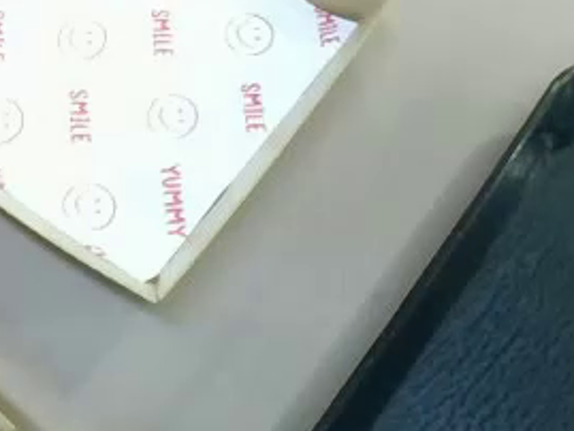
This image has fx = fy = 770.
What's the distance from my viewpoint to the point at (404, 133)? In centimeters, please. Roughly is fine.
28 centimeters.
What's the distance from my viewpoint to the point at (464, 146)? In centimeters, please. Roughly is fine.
29 centimeters.
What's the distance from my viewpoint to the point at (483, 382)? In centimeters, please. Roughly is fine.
26 centimeters.
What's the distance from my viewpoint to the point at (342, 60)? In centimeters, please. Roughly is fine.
28 centimeters.
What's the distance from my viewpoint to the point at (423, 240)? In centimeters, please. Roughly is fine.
27 centimeters.
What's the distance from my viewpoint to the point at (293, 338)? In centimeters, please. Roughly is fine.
25 centimeters.
